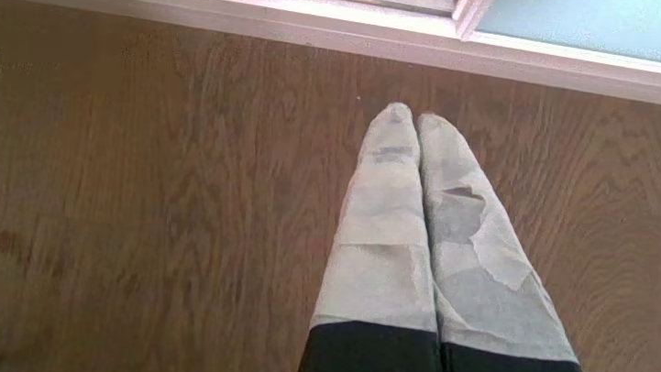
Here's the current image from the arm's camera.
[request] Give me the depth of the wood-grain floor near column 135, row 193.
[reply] 56.3 cm.
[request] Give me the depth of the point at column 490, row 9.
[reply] 45.1 cm.
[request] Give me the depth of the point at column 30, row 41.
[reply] 57.4 cm.
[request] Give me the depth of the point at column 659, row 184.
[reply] 57.3 cm.
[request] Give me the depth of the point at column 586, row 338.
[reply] 55.9 cm.
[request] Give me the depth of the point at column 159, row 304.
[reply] 55.6 cm.
